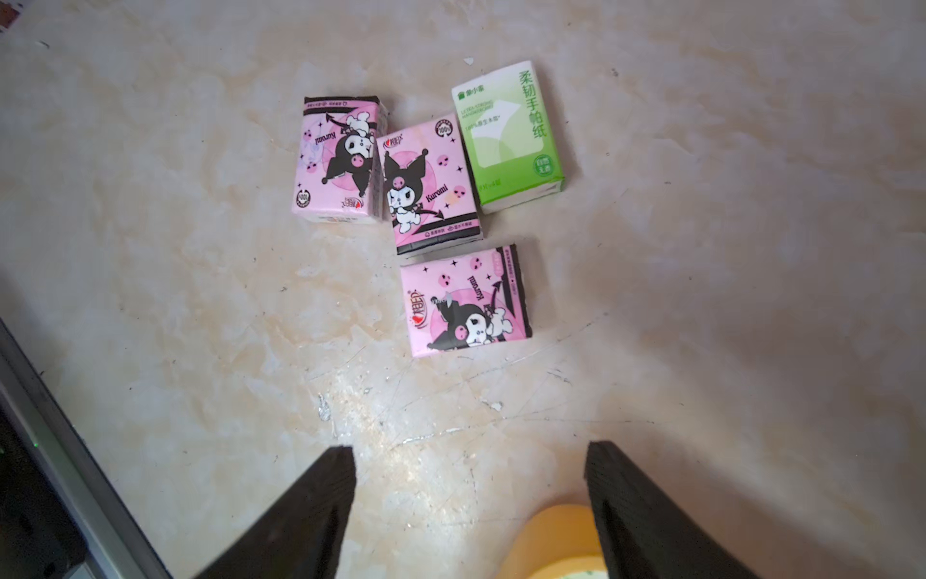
Only counting the approach direction, the green-and-white pack @ (499, 101) is forward of the fingertip plane by 0.166 metres.
The approach-axis offset between the TCP and the pink tissue pack @ (339, 182) is 0.153 metres.
To reach the green-and-white pack @ (499, 101), the hand has to go right.
Measured left/right from the fingertips, the pink tissue pack @ (339, 182) sits 0.083 metres left.
In the end effector frame, the vertical misalignment between the approach axis and the pink tissue pack @ (339, 182) is 0.050 metres up.
